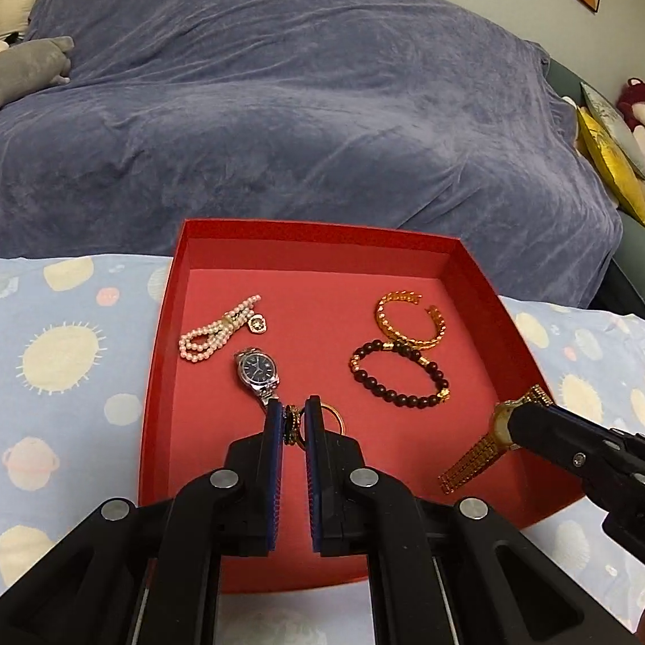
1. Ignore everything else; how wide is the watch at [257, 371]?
32mm
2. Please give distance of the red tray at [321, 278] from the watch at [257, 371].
119mm
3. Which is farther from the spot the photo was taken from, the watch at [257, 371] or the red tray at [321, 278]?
The red tray
